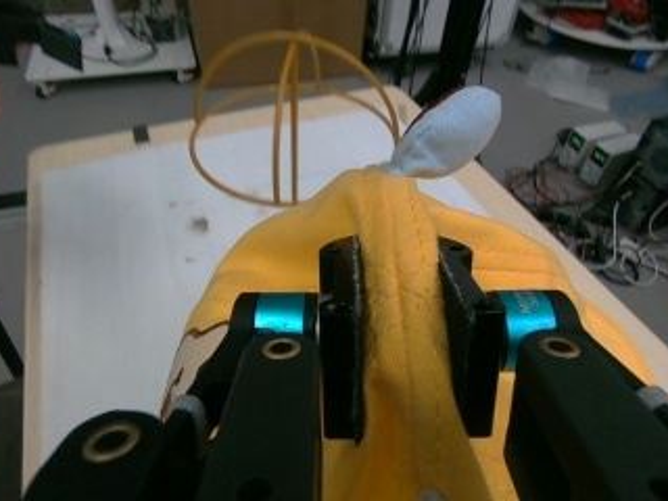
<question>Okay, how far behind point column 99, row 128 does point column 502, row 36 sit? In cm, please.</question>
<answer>50</answer>
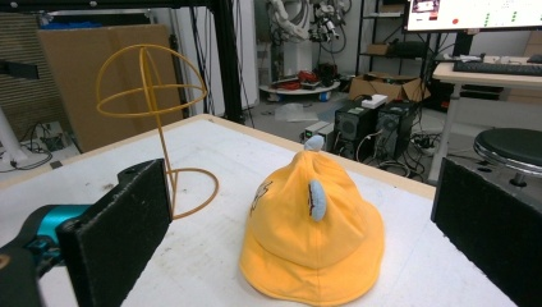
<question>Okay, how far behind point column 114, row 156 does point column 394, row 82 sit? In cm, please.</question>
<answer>193</answer>
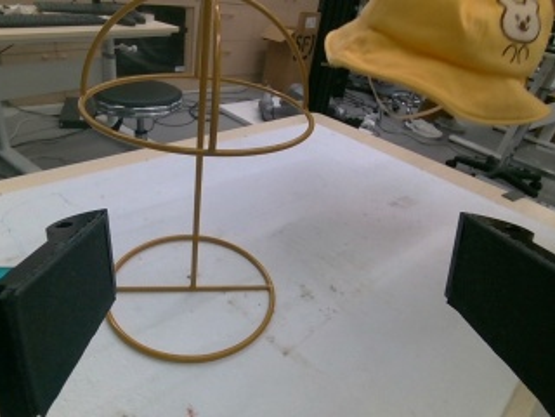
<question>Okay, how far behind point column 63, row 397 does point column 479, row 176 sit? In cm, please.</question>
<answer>205</answer>
